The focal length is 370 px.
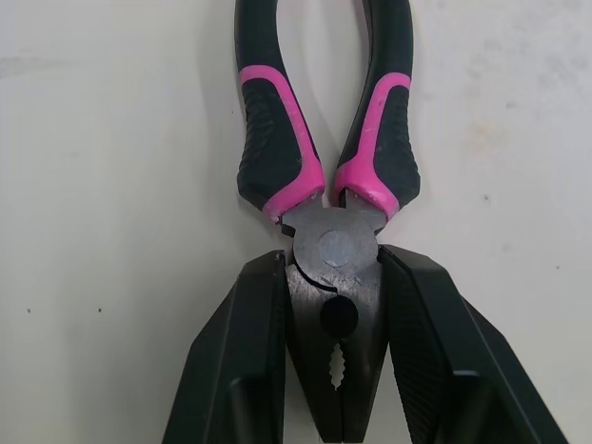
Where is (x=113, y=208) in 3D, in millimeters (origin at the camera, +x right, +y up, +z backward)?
(-53, 4, -110)

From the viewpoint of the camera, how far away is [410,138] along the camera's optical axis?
12.3 cm

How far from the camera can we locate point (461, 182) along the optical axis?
11.9cm

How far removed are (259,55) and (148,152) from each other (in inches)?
1.77

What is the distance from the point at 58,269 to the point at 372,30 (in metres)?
0.119

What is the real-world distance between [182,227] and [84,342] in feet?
0.131

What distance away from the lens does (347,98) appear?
0.125 m

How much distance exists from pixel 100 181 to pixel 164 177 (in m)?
0.019

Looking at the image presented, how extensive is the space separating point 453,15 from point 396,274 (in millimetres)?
118

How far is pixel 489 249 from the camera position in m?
0.113

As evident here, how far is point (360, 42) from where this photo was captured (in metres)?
0.133

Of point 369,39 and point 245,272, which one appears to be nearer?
point 245,272

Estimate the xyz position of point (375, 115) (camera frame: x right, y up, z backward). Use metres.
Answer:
(0.022, 0.029, -0.101)

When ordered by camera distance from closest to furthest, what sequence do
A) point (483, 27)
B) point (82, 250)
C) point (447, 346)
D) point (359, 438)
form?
point (447, 346) < point (359, 438) < point (82, 250) < point (483, 27)

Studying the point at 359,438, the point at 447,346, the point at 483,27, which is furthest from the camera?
the point at 483,27

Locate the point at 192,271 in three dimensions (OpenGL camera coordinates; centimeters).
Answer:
(-2.9, -1.4, -10.7)

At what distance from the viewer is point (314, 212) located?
0.298ft

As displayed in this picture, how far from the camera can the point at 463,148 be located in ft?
0.406

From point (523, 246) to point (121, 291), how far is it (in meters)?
0.120

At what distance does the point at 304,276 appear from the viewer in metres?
0.085

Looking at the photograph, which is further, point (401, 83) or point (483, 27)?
point (483, 27)

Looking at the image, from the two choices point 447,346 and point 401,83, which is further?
point 401,83

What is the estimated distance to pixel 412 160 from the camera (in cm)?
10.0
